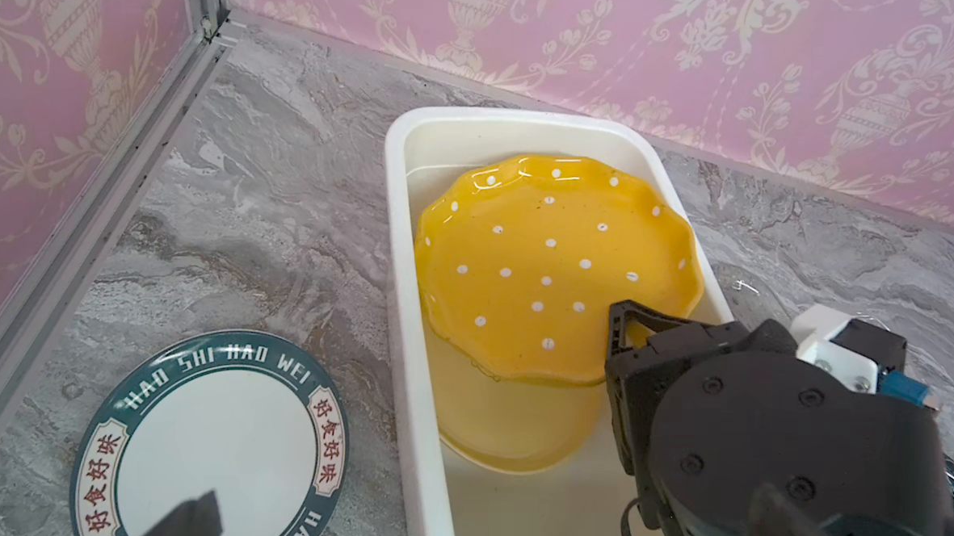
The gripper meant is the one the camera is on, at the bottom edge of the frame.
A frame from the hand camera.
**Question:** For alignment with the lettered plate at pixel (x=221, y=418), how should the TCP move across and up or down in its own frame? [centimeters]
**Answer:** left: 19.7 centimeters, down: 23.4 centimeters

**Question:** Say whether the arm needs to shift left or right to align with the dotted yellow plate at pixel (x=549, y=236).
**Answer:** right

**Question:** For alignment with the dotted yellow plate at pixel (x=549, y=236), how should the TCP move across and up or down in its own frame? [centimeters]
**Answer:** right: 5.4 centimeters, down: 10.5 centimeters

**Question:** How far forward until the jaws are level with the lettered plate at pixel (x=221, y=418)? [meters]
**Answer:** 0.251 meters

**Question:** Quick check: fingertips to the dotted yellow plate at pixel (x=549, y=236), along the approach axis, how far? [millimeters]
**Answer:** 287 millimeters

